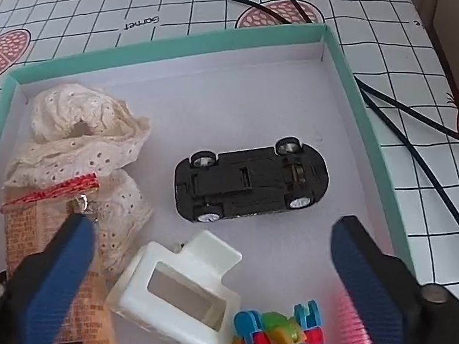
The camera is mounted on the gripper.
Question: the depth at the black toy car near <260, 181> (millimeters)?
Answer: 172

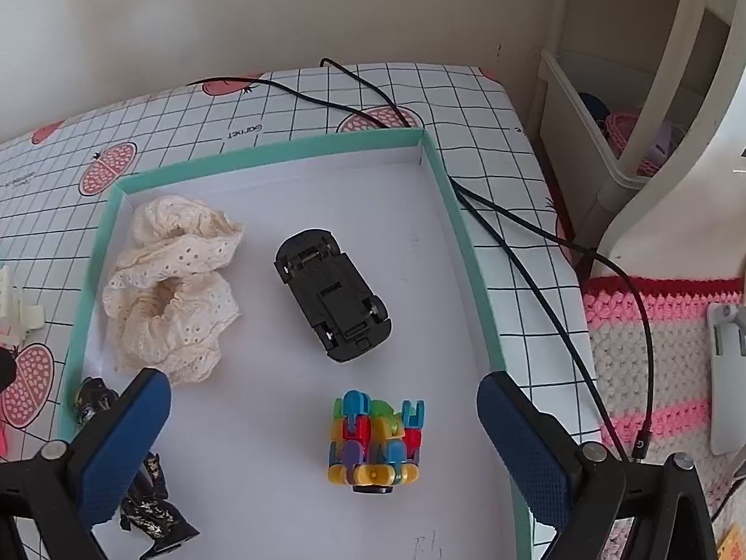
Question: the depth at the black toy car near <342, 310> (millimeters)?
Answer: 173

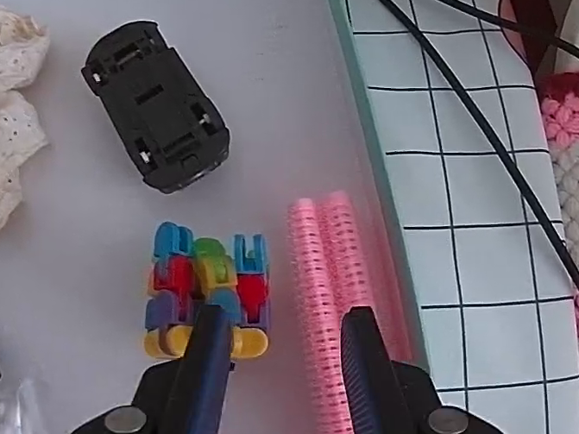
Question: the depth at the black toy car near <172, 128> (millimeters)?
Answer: 178

